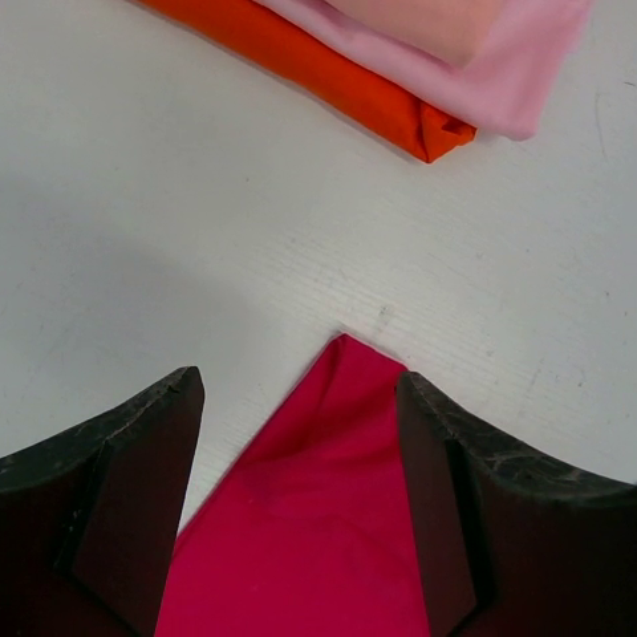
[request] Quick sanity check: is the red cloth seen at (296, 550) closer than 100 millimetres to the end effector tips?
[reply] nope
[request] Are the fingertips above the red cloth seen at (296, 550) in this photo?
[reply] Yep.
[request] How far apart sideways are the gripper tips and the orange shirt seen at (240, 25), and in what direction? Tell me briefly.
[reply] Something like 33 millimetres left.
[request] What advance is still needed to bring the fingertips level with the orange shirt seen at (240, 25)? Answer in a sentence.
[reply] It's 198 millimetres.
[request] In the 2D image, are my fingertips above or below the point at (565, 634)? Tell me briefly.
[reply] In the 2D image, the fingertips are above the point at (565, 634).
